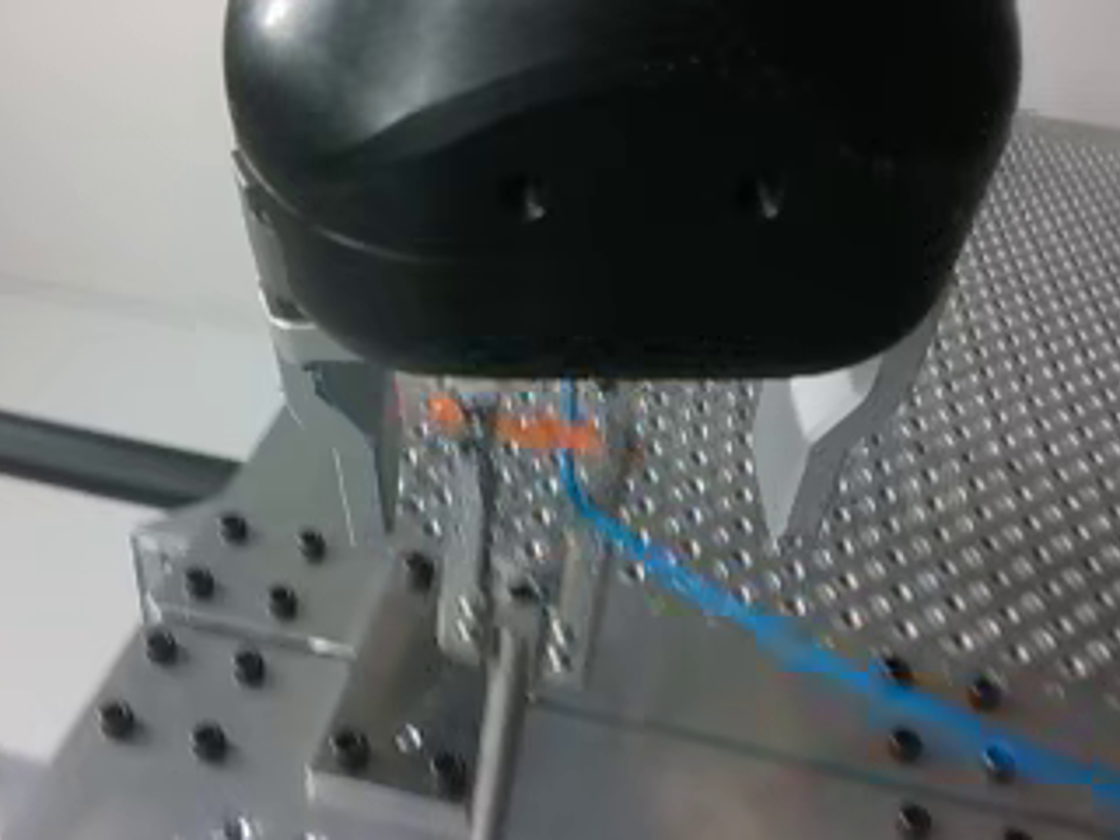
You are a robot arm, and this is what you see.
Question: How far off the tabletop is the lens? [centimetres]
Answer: 27.5 centimetres.

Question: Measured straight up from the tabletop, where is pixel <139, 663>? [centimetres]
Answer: 0.0 centimetres.

